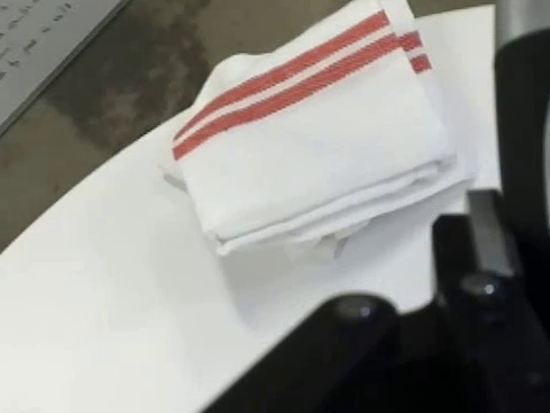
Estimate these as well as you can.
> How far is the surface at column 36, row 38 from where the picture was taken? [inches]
74.2 inches.
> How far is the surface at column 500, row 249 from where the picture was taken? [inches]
5.5 inches.
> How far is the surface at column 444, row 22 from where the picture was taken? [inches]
19.6 inches.
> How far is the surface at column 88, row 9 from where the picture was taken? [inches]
75.2 inches.
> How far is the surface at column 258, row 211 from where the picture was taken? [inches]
17.1 inches.
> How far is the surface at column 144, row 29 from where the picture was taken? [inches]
76.2 inches.
